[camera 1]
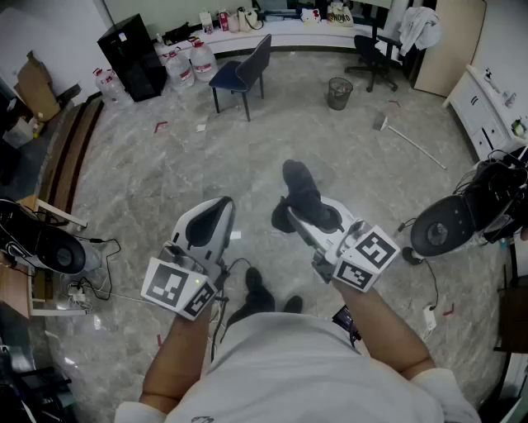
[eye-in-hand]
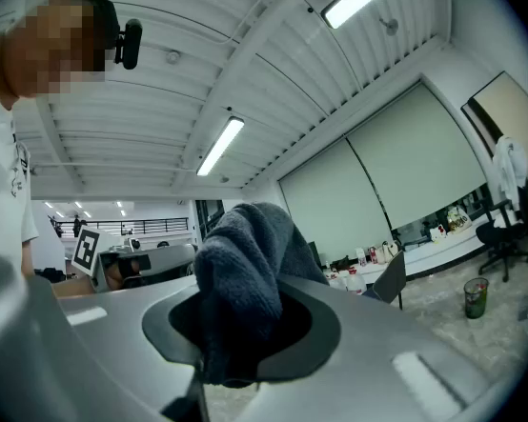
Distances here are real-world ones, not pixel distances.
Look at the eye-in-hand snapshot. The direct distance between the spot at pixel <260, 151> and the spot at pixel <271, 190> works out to 3.5 ft.
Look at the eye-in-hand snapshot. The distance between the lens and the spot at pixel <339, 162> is 8.3 ft.
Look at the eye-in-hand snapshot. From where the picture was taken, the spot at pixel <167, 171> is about 7.6 ft away.
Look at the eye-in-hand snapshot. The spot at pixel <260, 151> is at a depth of 9.1 ft.
